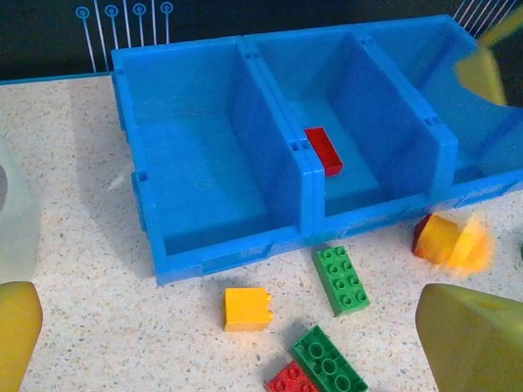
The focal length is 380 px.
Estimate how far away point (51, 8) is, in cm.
48.5
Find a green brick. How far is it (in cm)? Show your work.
Pixel: (342, 284)
Edge pixels: (328, 249), (353, 310)
Size in pixels = sqrt((353 - 328)^2 + (310 - 249)^2) = 66 px
Physical size ≈ 6.3 cm
Distance = focal length * physical size / size in pixels = 380 * 6.3 / 66 = 36.3 cm
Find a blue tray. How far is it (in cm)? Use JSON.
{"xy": [233, 188], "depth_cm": 45.2}
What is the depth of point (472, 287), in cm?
40.8
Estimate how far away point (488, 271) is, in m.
0.420
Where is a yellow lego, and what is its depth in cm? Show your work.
Pixel: (248, 314)
Edge pixels: (225, 309), (268, 309)
Size in pixels = 268 - 225 = 43 px
Physical size ≈ 3.9 cm
Distance = focal length * physical size / size in pixels = 380 * 3.9 / 43 = 34.5 cm
